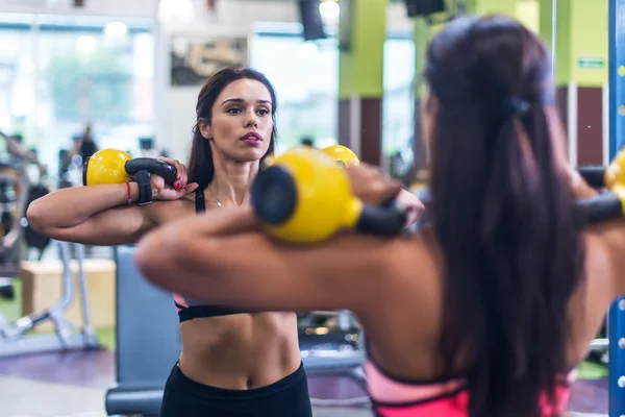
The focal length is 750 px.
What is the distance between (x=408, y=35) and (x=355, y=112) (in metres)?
3.07

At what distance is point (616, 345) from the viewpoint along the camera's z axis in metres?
2.24

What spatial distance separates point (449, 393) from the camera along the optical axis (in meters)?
1.08

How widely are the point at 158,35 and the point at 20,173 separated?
532 cm

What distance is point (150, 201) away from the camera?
1.98 metres

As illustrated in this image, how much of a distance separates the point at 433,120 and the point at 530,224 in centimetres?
20

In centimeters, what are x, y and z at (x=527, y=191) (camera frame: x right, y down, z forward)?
(30, -2, 104)

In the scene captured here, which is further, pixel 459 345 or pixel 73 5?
pixel 73 5

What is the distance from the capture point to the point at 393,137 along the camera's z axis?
444 inches

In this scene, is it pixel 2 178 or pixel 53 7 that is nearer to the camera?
pixel 2 178

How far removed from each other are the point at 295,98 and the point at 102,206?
33.6ft

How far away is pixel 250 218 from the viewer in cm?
104

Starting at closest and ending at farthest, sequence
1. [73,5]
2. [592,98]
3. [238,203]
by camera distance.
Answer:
[238,203] < [592,98] < [73,5]

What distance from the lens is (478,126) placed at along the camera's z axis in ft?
3.43

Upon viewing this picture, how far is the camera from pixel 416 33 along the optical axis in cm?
999

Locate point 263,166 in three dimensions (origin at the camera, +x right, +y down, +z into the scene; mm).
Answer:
(-147, -125, 2227)

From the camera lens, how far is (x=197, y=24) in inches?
439

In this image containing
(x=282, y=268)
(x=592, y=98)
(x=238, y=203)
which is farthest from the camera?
(x=592, y=98)

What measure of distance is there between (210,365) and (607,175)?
3.59 feet

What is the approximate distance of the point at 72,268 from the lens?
678cm

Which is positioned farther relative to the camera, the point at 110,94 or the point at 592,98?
the point at 110,94

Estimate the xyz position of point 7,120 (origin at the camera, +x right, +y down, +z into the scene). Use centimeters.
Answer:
(-432, -125, 1064)

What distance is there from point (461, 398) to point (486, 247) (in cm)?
23
